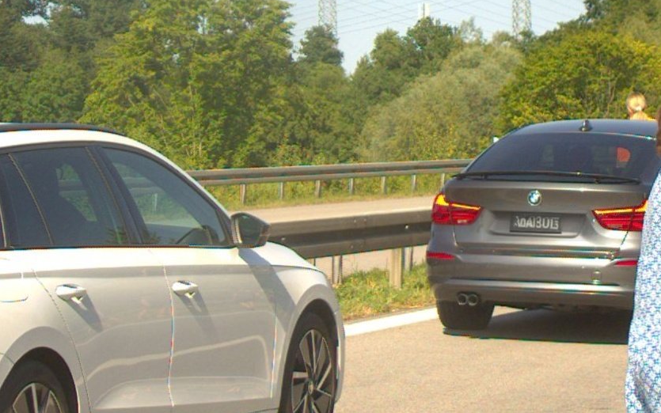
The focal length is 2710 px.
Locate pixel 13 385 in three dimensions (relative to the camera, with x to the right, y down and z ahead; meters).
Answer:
(-1.05, 0.59, 8.96)

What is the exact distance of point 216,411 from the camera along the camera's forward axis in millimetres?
10558

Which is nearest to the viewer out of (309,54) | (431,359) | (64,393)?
(64,393)

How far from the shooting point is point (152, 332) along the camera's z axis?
10.0 meters

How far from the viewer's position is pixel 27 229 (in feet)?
30.8

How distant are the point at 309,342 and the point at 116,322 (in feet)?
5.99

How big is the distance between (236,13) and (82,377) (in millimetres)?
65987

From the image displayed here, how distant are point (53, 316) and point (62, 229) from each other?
1.57 ft

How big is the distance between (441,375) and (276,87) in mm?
61953

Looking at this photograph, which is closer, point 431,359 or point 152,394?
point 152,394

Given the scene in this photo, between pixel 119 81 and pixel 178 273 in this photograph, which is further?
pixel 119 81

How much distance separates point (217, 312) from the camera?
1052 cm

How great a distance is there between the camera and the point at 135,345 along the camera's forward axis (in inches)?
388

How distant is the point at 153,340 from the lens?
32.7 feet

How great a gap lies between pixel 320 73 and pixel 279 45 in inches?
85.0

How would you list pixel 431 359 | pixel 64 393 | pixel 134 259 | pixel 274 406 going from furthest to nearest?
pixel 431 359
pixel 274 406
pixel 134 259
pixel 64 393

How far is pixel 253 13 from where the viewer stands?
7541 centimetres

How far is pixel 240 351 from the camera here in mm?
10795

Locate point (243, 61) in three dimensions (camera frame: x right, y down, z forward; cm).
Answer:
(-240, -398, 7487)

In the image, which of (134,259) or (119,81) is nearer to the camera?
(134,259)

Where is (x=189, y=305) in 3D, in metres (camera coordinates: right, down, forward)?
(-0.53, 0.37, 10.27)

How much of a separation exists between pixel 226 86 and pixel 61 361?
218 ft

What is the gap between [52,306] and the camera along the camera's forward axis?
924cm
